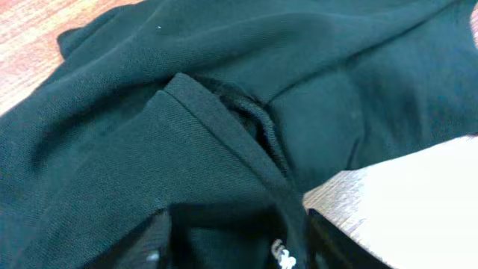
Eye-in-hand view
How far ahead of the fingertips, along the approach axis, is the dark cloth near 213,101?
around 3.4 cm
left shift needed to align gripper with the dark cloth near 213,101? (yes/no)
yes
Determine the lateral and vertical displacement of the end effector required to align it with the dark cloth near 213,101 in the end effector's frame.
1.1 cm left; 3.8 cm up
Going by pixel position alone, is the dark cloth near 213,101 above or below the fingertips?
above
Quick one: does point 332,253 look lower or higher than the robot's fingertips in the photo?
lower
